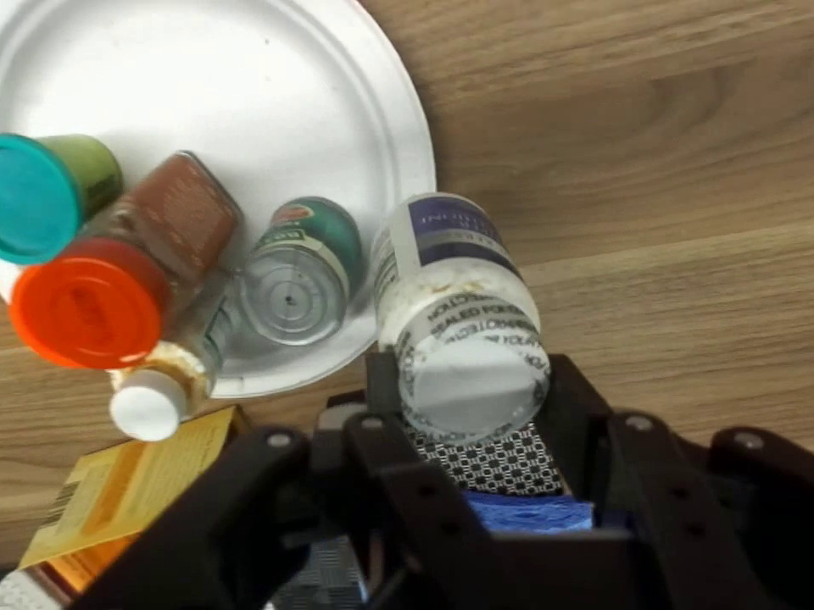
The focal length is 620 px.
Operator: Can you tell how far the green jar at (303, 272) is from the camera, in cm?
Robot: 24.2 centimeters
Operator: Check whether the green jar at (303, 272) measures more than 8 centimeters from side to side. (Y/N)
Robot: N
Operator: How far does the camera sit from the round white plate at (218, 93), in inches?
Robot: 10.7 inches
